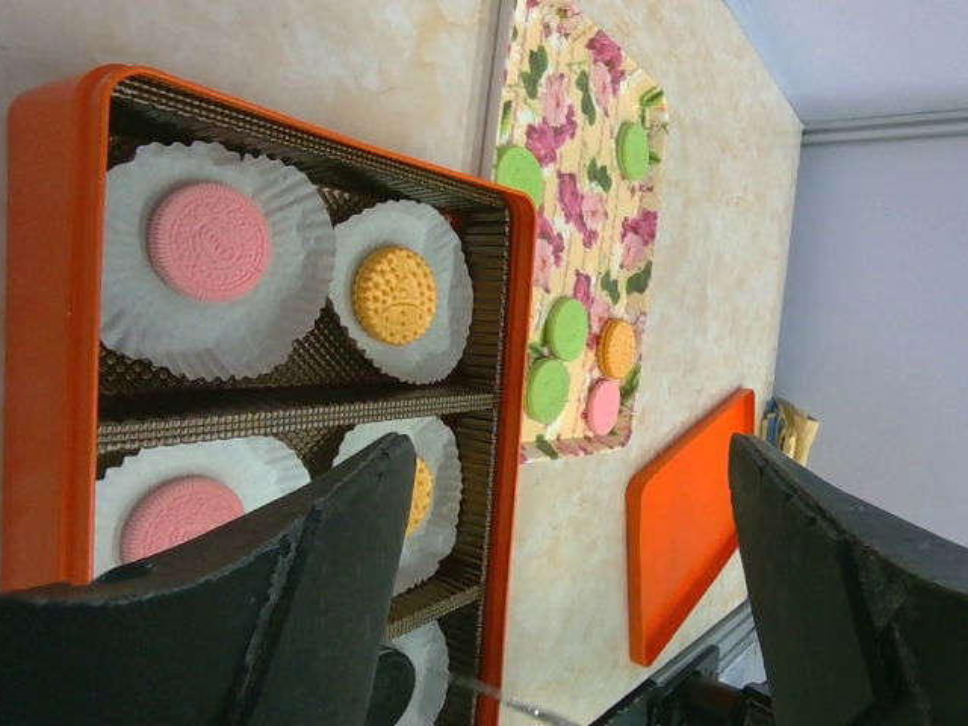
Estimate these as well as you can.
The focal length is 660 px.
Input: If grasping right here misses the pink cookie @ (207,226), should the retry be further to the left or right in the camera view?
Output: left
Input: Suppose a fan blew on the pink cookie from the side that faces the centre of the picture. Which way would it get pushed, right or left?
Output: left
